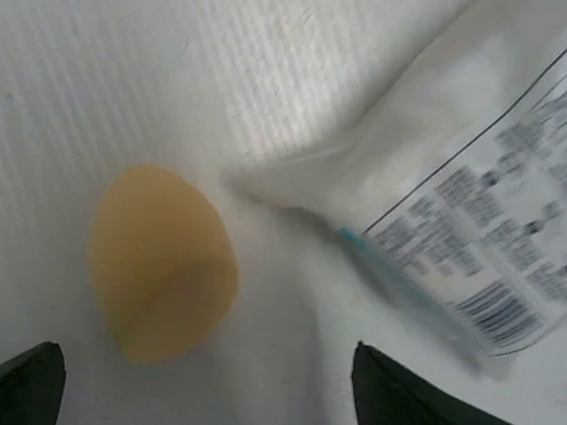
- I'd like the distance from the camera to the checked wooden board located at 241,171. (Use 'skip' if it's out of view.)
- skip
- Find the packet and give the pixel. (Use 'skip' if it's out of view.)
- 511,187
